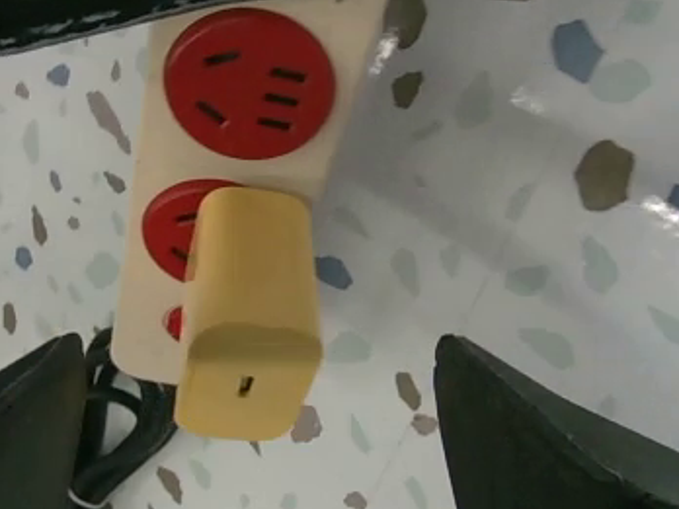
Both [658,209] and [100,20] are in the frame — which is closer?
[100,20]

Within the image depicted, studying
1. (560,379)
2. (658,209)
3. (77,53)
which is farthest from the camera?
(77,53)

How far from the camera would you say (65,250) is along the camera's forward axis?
348 mm

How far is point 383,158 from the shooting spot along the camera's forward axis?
9.41 inches

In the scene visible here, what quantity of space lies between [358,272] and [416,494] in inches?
3.24

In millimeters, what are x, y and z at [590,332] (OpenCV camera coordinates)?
(69, 22, 219)

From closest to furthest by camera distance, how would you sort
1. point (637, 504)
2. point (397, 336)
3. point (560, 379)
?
point (637, 504) → point (560, 379) → point (397, 336)

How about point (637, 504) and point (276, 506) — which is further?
point (276, 506)

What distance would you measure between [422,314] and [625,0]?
0.11 meters

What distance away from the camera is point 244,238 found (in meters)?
0.17

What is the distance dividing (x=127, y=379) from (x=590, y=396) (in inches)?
8.28

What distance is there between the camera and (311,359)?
0.16 m

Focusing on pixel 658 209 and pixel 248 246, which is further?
pixel 658 209

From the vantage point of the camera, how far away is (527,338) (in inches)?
9.07

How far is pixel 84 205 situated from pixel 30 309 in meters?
0.09

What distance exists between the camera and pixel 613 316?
0.703 feet

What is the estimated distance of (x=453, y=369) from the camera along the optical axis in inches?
5.34

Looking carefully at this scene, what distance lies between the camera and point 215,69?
0.512 ft

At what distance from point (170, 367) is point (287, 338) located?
0.241 feet

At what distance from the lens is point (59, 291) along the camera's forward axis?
1.180 ft

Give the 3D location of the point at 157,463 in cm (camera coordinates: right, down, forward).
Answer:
(-8.7, 9.9, 35.7)

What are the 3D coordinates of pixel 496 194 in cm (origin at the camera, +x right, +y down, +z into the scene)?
(4.4, -1.7, 22.2)

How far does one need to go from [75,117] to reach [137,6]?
0.20 m
